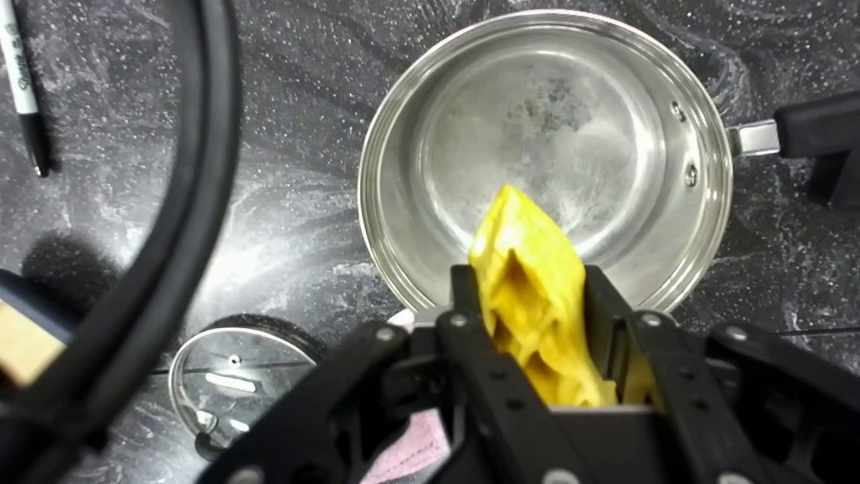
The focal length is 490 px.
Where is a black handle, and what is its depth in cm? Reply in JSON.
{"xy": [815, 124], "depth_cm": 19.9}
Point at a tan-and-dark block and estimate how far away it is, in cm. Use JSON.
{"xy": [30, 346], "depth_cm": 45.3}
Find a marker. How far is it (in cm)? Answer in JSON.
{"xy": [25, 97], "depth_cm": 36.4}
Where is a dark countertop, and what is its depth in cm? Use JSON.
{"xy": [302, 169], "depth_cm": 36.1}
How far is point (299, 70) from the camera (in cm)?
33.3
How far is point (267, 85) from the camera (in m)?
0.34
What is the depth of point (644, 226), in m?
0.32
